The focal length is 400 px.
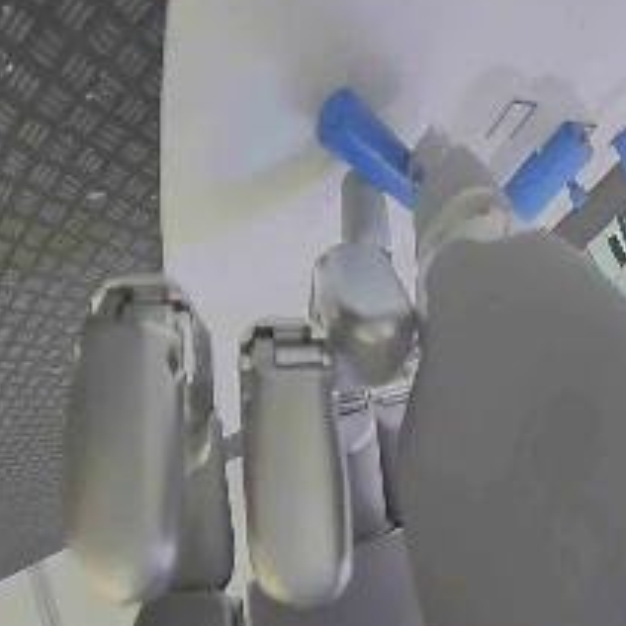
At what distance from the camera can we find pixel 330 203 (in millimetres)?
156

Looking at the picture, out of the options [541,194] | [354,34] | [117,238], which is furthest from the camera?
[541,194]

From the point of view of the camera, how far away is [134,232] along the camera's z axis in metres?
0.128

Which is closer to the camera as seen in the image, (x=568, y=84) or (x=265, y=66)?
(x=265, y=66)

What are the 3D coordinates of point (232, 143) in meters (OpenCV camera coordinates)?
(-0.024, -0.038, 0.113)

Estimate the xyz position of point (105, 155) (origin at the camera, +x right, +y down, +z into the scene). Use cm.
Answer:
(-5.7, -3.2, 10.1)

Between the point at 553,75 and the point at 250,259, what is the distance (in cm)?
14.4

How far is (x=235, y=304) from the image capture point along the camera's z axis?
0.623ft

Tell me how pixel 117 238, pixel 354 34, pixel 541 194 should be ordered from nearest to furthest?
pixel 354 34 < pixel 117 238 < pixel 541 194

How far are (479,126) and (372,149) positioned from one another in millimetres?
68

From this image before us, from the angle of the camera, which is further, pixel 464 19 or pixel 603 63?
pixel 603 63

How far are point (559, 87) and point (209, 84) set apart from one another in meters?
0.152

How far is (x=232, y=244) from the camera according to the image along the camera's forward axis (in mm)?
152

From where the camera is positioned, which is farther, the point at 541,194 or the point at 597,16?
the point at 541,194

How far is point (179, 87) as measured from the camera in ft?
0.301

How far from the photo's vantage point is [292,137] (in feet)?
0.390

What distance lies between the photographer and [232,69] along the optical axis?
9.3 cm

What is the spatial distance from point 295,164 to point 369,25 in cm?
4.5

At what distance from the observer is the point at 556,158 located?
149 mm

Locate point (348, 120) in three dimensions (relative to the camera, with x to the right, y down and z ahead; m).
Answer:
(0.008, -0.043, 0.108)

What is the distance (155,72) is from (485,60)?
0.104 m

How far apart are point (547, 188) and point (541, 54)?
5.5cm

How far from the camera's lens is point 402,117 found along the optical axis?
0.130 m
